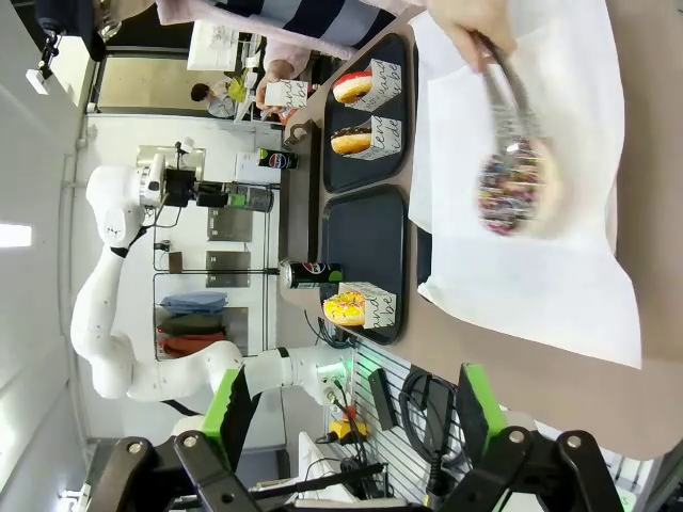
Find the real distance, not the image one, between the spot at pixel (x=453, y=124) and the spot at pixel (x=44, y=324).
=> 4.024 meters
What's the straight distance from the spot at pixel (x=281, y=382) over to the spot at pixel (x=388, y=251)?
=> 0.678 meters
Distance from the spot at pixel (x=464, y=160) to the spot at pixel (x=206, y=118)?
=> 4.365 meters
